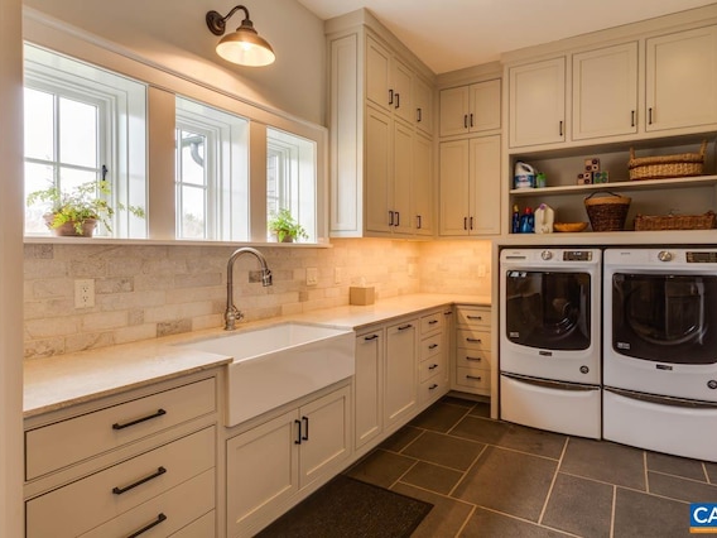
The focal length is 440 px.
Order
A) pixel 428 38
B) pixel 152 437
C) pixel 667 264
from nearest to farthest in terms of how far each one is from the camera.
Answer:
pixel 152 437
pixel 667 264
pixel 428 38

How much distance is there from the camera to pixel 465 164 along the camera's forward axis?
3.93 metres

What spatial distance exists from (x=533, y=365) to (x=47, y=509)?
290 centimetres

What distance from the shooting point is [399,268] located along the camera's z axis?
4.17 meters

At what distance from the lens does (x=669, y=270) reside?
8.99ft

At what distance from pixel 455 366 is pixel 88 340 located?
2.84m

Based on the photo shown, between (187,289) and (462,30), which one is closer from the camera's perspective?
(187,289)

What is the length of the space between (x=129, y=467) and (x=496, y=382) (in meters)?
2.68

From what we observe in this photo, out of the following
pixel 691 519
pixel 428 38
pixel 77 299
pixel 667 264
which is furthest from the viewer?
pixel 428 38

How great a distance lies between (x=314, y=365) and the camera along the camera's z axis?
2.13m

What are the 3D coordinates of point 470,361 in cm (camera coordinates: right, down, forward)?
(95, 79, 375)

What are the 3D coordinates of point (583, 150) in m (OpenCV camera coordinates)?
(1.76, -0.92, 3.46)

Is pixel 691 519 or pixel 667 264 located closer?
pixel 691 519

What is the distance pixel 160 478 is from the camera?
4.83 feet

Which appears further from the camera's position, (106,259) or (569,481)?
(569,481)

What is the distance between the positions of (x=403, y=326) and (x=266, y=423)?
1337 mm

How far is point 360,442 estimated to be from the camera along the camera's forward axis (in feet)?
8.43

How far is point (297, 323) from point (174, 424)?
45.1 inches

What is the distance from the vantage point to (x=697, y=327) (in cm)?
267

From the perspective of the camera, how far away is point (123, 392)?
1.35 meters

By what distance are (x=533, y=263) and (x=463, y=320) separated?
0.84m

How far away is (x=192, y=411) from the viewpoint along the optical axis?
1.58m

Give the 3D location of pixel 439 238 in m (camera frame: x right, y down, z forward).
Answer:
(0.75, -0.29, 4.08)
